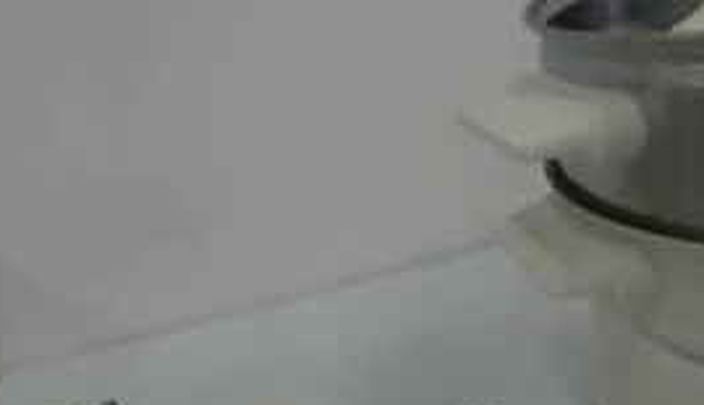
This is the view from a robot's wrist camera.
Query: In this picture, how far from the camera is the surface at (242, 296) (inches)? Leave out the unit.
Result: 27.2
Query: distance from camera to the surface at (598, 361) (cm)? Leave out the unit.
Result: 44.2
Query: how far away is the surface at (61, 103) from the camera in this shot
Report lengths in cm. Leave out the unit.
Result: 62.6
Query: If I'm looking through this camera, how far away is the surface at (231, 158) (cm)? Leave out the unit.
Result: 65.7
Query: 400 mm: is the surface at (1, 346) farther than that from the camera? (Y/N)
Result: Y
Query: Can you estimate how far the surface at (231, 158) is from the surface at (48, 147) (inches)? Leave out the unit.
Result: 5.5
